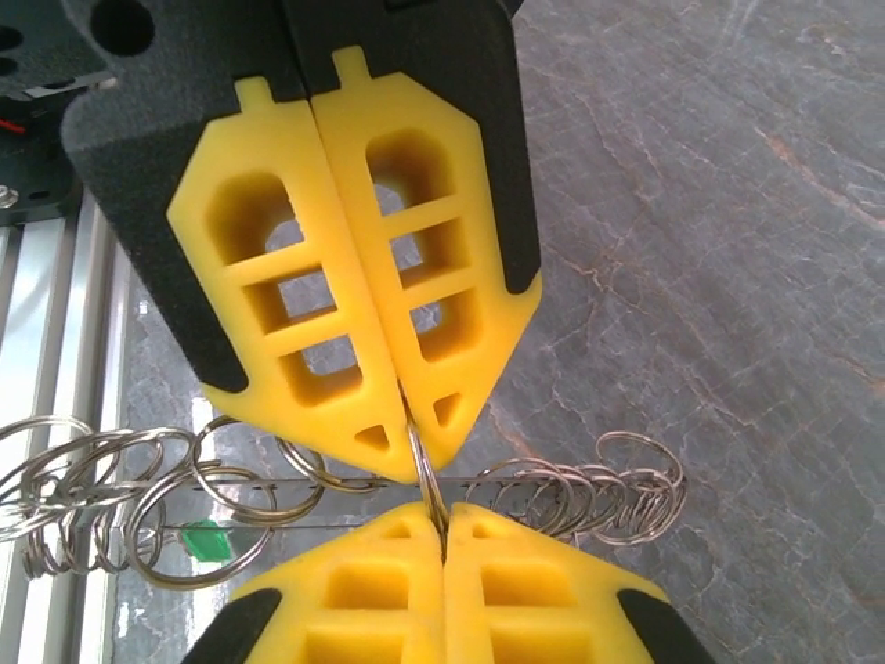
Is the aluminium rail seen at column 57, row 318 inside 0.4 m of the manipulator's finger tips? (yes/no) -> yes
